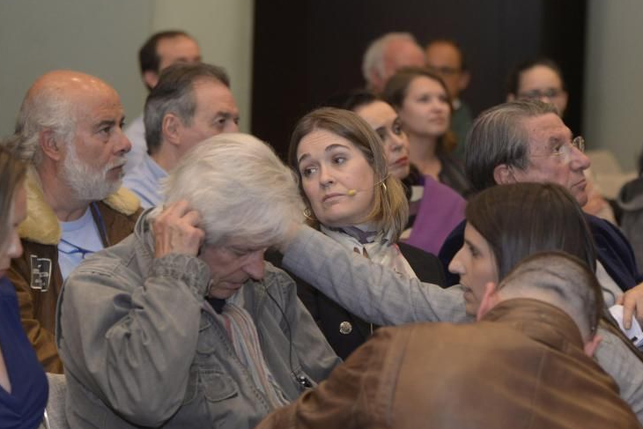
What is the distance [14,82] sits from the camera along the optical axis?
1182 centimetres

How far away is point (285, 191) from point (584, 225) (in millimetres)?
764

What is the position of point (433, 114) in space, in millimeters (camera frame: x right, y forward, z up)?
(493, 10768, 441)

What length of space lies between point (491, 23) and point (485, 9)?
11 centimetres

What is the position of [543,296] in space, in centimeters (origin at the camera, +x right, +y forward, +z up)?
(38, 418, -14)

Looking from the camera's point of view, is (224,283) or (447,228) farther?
(447,228)

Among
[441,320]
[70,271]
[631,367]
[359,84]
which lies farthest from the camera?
[359,84]

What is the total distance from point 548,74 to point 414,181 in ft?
11.9

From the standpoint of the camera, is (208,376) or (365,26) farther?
(365,26)

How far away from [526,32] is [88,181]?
9851 millimetres

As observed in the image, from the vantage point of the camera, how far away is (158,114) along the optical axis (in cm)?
887

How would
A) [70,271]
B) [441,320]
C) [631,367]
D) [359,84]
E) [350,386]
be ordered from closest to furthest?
[350,386], [631,367], [441,320], [70,271], [359,84]

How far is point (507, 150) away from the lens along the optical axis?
22.7 feet

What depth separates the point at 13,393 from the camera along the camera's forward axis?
472 cm

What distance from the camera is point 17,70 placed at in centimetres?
1180

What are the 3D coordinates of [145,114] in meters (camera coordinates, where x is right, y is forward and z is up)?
(-0.64, 8.96, 0.36)

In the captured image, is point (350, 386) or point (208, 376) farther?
point (208, 376)

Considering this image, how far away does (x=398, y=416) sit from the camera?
3817mm

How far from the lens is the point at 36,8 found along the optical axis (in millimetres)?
11688

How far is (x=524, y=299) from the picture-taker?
4.14 meters

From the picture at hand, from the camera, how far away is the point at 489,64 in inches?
674

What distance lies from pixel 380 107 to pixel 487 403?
5.48 m

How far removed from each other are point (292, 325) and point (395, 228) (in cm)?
110
